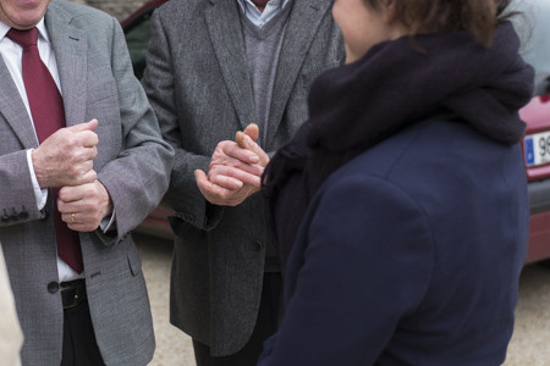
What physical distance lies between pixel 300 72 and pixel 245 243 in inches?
20.0

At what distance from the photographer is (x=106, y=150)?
2.35m

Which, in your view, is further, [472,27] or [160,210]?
[160,210]

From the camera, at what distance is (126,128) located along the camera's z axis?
95.6 inches

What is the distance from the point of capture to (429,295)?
1460 millimetres

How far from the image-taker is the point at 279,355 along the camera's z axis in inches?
59.4

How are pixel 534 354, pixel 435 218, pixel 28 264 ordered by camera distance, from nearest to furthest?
pixel 435 218 < pixel 28 264 < pixel 534 354

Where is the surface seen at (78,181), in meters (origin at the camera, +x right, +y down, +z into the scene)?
(-0.46, 0.00, 2.09)

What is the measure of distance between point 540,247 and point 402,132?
129 inches

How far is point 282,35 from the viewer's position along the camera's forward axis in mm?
2656

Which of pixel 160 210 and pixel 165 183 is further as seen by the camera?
pixel 160 210

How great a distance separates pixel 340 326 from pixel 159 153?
1.08 metres

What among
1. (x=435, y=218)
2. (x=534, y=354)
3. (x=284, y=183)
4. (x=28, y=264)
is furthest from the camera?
(x=534, y=354)

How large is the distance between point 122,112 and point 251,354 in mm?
773

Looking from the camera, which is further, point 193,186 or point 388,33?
point 193,186

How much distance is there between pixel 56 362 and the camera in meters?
2.18

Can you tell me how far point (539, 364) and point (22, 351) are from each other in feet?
9.52

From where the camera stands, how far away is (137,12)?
5090 millimetres

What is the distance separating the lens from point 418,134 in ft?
4.86

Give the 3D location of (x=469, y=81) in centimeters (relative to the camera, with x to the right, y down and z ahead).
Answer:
(30, -16, 146)

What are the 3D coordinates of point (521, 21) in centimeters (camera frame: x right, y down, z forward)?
(126, -84, 482)

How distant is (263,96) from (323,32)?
25 centimetres

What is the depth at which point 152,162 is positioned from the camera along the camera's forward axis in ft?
7.64
